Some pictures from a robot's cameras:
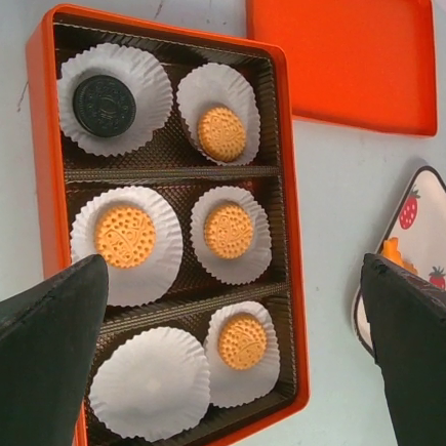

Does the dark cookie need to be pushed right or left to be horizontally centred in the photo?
right
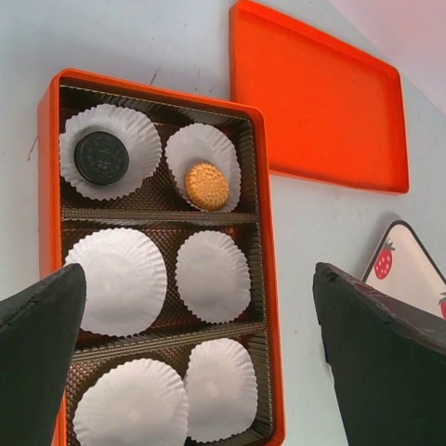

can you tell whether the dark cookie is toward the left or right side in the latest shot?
left
